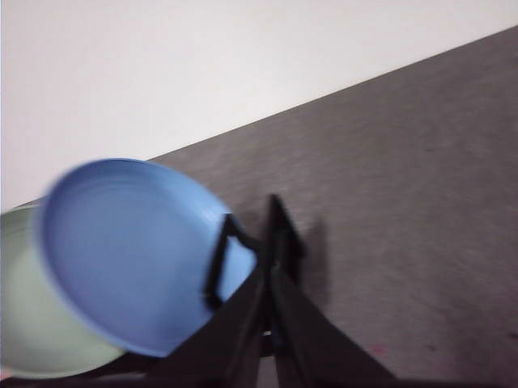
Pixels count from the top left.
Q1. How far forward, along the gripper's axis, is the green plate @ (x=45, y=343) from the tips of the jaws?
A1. 161 millimeters

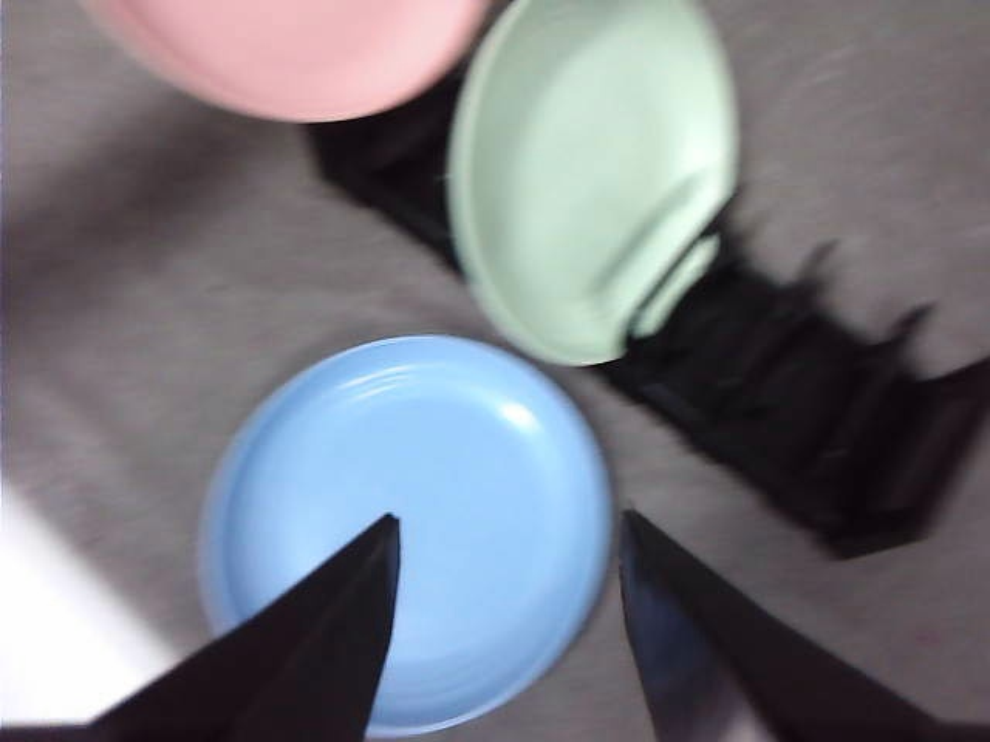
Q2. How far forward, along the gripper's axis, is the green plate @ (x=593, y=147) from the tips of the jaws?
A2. 301 millimeters

